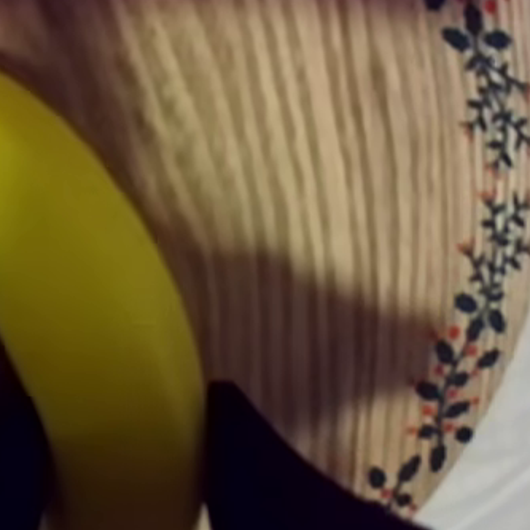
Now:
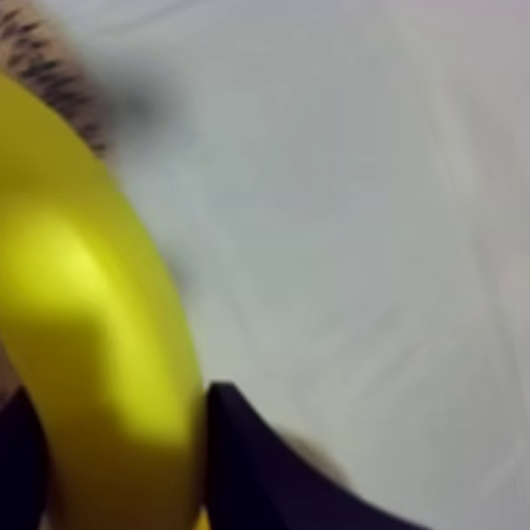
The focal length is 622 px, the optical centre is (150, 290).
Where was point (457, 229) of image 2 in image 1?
out of view
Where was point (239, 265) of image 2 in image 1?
out of view
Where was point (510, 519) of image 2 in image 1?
out of view
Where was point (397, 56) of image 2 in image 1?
out of view
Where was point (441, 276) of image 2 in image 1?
out of view
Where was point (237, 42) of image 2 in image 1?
out of view
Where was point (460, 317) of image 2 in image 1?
out of view
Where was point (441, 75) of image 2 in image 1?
out of view
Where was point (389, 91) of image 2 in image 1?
out of view
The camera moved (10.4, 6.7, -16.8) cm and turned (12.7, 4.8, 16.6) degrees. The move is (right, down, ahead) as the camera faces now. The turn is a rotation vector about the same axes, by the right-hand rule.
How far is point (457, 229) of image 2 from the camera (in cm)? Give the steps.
In image 1: out of view, so can't triangulate
Depth by eye: about 40.5 cm
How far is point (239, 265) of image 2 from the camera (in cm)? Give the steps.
In image 1: out of view, so can't triangulate
Depth by eye: about 35.0 cm
